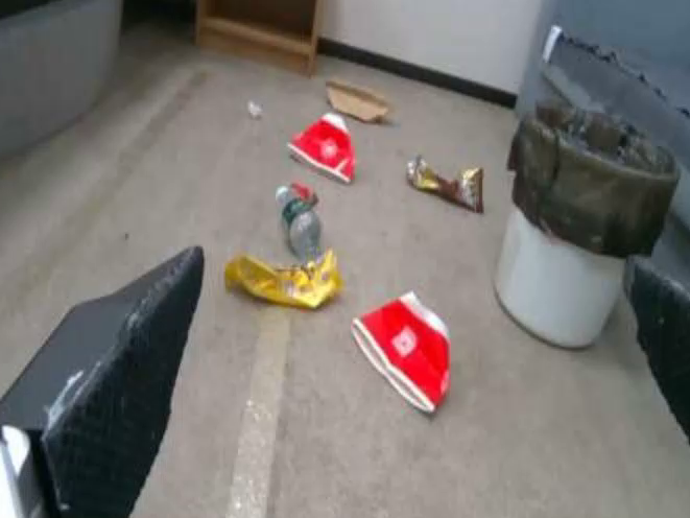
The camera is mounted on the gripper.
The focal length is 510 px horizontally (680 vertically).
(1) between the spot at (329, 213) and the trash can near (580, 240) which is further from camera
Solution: spot at (329, 213)
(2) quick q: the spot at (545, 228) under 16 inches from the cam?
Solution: No.
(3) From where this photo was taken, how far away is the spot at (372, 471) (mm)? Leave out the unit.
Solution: 587
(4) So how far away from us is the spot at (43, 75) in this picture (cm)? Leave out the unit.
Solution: 93.5
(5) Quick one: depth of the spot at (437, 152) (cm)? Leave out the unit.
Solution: 145.6
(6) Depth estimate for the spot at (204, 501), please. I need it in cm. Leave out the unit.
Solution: 51.1
